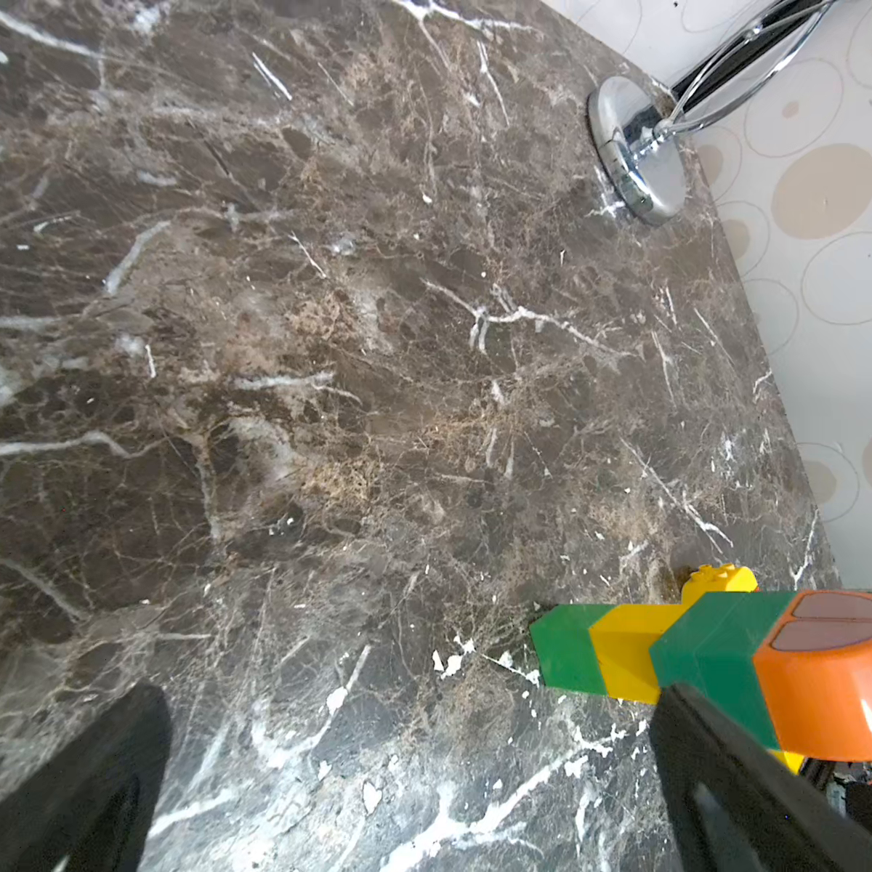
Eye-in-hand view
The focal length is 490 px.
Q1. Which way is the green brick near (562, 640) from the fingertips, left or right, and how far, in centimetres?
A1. 8.0 cm to the right or so.

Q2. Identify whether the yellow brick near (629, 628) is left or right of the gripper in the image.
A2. Right, as far as I can tell.

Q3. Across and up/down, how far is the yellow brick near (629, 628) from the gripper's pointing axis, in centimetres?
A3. You'd move 10.2 cm to the right and 8.6 cm down.

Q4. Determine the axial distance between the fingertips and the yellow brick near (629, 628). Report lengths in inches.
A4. 3.9 in ahead.

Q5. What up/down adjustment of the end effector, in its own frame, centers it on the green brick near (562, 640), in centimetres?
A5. The up/down offset of the green brick near (562, 640) from the tool axis, in the gripper frame, is 11.4 cm down.

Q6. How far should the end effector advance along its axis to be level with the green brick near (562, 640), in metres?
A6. About 0.118 m, forward only.

